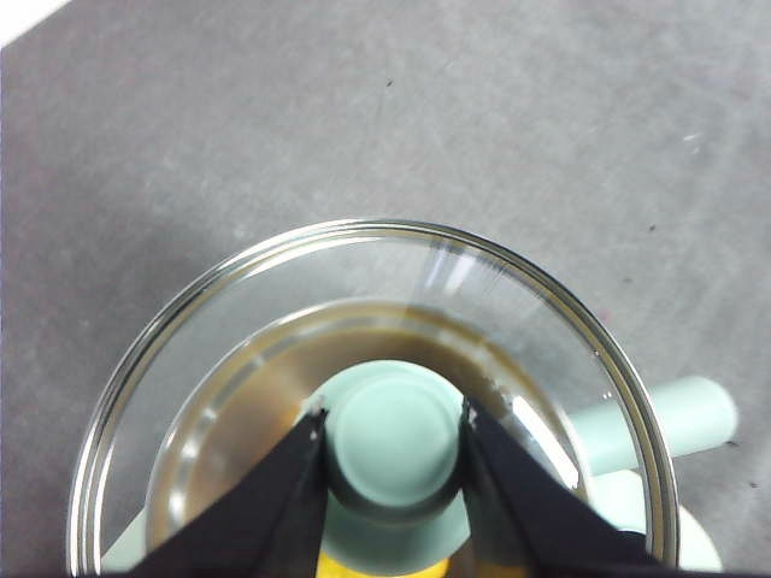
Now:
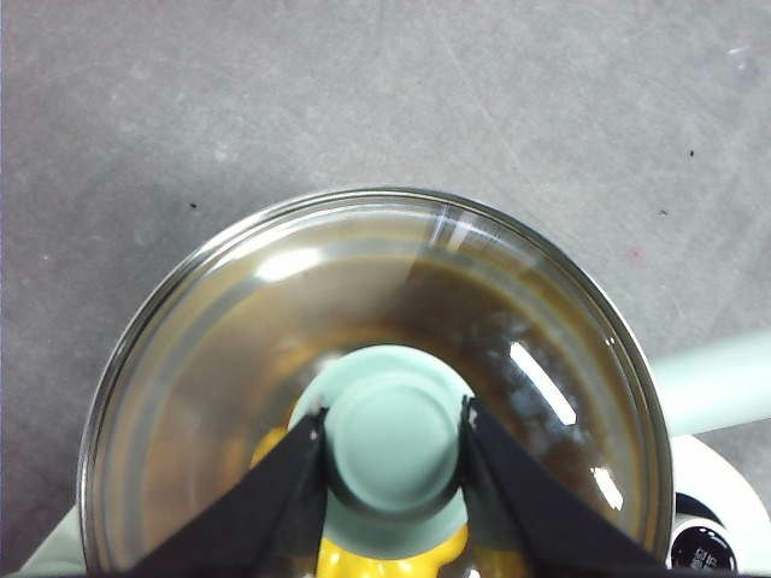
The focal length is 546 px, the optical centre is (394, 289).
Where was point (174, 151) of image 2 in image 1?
[199, 230]
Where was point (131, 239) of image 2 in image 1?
[160, 307]
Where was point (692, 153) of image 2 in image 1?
[652, 228]
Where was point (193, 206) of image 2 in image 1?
hidden
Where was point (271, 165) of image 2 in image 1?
hidden
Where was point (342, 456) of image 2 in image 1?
moved
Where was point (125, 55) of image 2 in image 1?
[158, 148]
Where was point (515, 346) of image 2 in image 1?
hidden
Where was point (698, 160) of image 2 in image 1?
[658, 234]
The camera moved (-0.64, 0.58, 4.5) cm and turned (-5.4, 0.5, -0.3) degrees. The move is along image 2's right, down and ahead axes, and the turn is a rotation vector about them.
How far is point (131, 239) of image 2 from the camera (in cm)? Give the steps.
In image 1: (160, 307)
Lens distortion: small
Without the rotation = (160, 307) rotated by (5.4, -0.5, 0.3) degrees = (154, 254)
Disparity in x = 154 − 131 = 23 px
Pixels from centre = 154 − 394 = -240 px
Depth = (focal length × move right − pixels from centre × move ahead) ÷ disparity = (546 × (-0.64) − (-240) × 4.5) ÷ 23 = (-349.44 − (-1080)) ÷ 23 = 730.56 ÷ 23 = 31.8 cm
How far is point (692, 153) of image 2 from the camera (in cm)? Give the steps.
In image 1: (652, 228)
Lens distortion: small
Without the rotation = (652, 228) rotated by (5.4, -0.5, 0.3) degrees = (650, 177)
Disparity in x = 650 − 692 = -42 px
Pixels from centre = 650 − 394 = 256 px
Depth = (focal length × move right − pixels from centre × move ahead) ÷ disparity = (546 × (-0.64) − 256 × 4.5) ÷ (-42) = (-349.44 − 1152) ÷ (-42) = -1501.44 ÷ (-42) = 35.7 cm
